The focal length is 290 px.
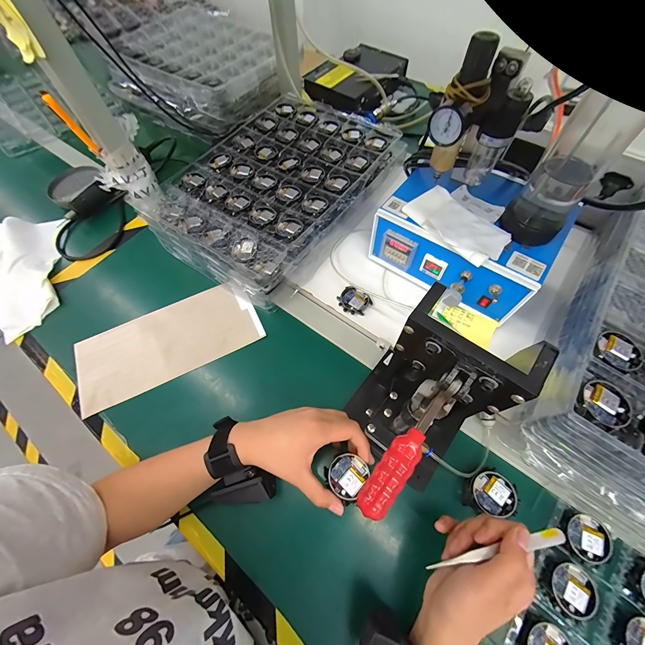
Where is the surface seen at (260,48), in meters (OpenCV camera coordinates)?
(-0.152, -0.670, 0.712)

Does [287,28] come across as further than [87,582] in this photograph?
Yes

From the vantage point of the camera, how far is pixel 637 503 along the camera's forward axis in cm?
28.3

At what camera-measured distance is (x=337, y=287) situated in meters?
0.476

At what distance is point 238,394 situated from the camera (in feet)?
1.401

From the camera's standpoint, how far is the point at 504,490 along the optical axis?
1.087ft

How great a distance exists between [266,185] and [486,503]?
580mm

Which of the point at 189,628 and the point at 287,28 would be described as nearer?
the point at 189,628

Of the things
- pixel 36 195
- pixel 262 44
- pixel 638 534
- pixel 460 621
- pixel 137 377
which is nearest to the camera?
pixel 460 621

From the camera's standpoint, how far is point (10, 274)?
1.664ft

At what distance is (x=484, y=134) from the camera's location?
1.094 ft

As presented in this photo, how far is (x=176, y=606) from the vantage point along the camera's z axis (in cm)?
24.6

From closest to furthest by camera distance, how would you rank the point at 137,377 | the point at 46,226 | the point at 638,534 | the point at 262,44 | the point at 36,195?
the point at 638,534, the point at 137,377, the point at 46,226, the point at 262,44, the point at 36,195

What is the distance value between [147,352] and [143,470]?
0.612 ft

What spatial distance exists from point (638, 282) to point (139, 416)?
673 mm

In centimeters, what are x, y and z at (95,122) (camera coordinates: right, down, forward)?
(-33.3, -29.4, 42.6)

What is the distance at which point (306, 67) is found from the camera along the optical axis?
31.89 inches

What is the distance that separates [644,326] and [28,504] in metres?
0.651

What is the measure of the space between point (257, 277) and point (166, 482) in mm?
272

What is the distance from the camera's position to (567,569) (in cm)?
30.8

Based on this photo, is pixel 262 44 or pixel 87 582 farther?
pixel 262 44

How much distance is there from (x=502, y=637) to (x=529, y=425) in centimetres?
20.0

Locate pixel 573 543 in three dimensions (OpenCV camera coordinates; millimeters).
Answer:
(271, 240, 317)
